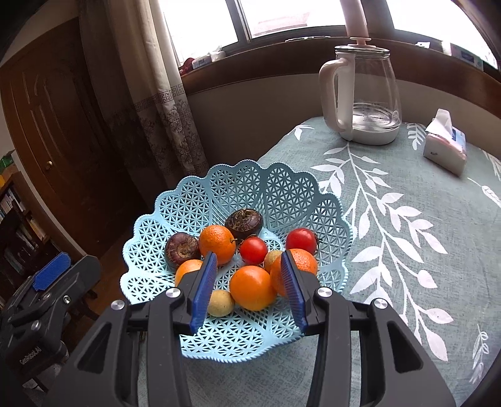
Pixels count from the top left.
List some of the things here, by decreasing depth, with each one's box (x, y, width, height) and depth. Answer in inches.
glass electric kettle: [319, 0, 83, 145], 10.4 in
blue plastic basket: [120, 160, 233, 203], 8.6 in
brown water chestnut: [225, 208, 38, 32], 8.0 in
brown water chestnut: [165, 232, 36, 34], 7.5 in
orange fruit: [199, 225, 37, 40], 7.1 in
red tomato: [239, 236, 29, 29], 7.0 in
small yellow fruit: [264, 250, 19, 23], 6.5 in
orange fruit: [174, 259, 29, 27], 6.4 in
red tomato: [286, 228, 32, 27], 6.2 in
small yellow fruit: [207, 290, 28, 27], 5.6 in
orange fruit: [229, 265, 47, 46], 5.6 in
orange fruit: [270, 249, 48, 48], 5.0 in

